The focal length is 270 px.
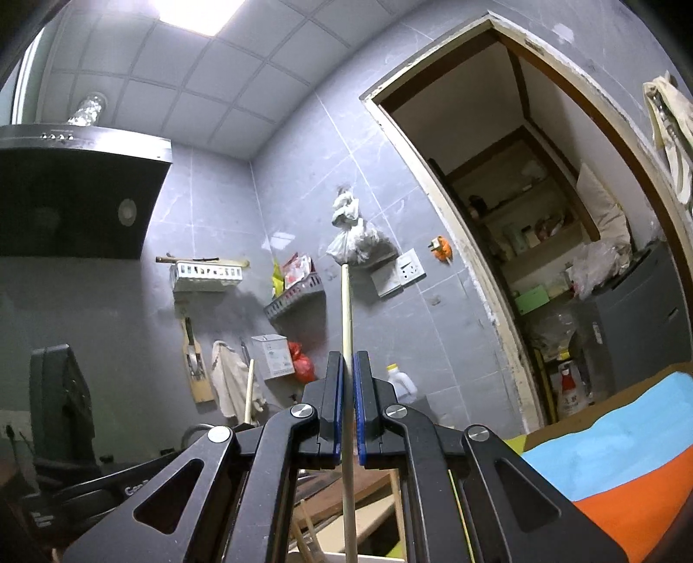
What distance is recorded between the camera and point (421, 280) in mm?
766

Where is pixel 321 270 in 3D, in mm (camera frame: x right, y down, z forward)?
(-87, -73, 1024)

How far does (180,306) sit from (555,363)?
2.096 metres

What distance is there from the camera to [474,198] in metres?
1.795

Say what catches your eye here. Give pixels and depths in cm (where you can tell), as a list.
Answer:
- range hood (74,191)
- coloured tablecloth (628,459)
- white wall rack (208,275): 80.5 cm

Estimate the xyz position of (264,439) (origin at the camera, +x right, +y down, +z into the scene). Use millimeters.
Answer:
(-23, 43, 66)

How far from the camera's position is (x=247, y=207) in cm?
125.4

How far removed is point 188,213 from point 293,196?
1.573 ft

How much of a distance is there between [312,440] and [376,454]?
0.064 feet

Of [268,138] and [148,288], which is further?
[268,138]

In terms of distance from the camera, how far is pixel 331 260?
38.90 inches

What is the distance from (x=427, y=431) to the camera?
0.069 m

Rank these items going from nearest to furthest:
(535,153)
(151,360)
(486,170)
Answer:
(151,360), (535,153), (486,170)

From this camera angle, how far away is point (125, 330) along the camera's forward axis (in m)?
0.613

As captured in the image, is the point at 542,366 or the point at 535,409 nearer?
the point at 535,409

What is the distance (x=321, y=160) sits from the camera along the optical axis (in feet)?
3.403

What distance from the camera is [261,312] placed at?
104.5 cm

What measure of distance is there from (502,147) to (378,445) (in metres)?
2.262
